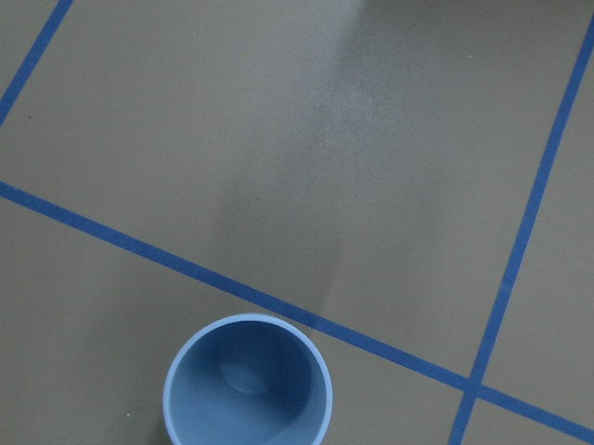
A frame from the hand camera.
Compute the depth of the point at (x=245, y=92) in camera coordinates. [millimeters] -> Looks like 332 mm.
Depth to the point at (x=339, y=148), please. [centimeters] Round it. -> The depth is 33 cm.
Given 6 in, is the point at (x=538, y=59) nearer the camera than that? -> No
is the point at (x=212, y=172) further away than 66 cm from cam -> No
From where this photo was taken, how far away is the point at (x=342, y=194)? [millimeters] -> Maybe 328 mm.
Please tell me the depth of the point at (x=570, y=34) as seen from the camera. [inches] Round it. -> The point at (x=570, y=34) sits about 14 in away.
